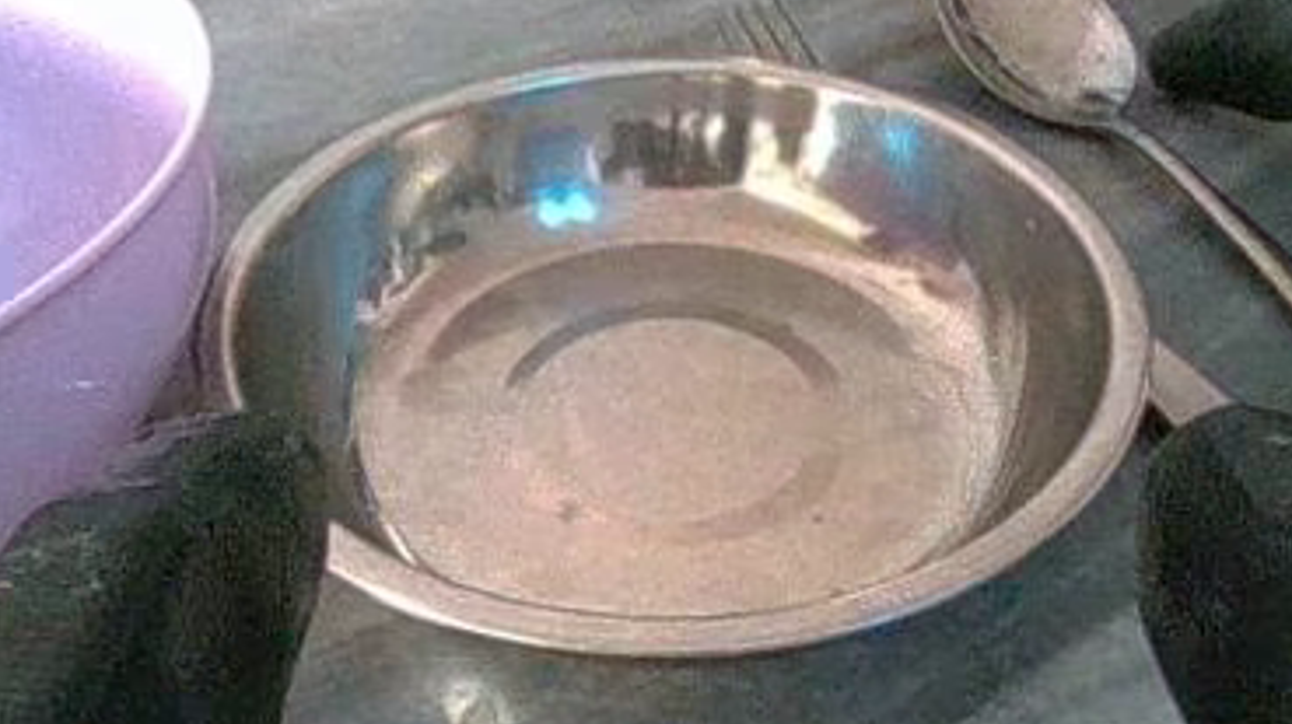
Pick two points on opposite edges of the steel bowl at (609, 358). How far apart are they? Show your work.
Actual size ≈ 13.8 cm
Endpoints: (204, 358), (1146, 358)
Apparent size = 1146 − 204 = 942 px
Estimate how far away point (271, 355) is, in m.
0.216
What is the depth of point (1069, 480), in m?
0.188
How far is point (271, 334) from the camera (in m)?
0.219
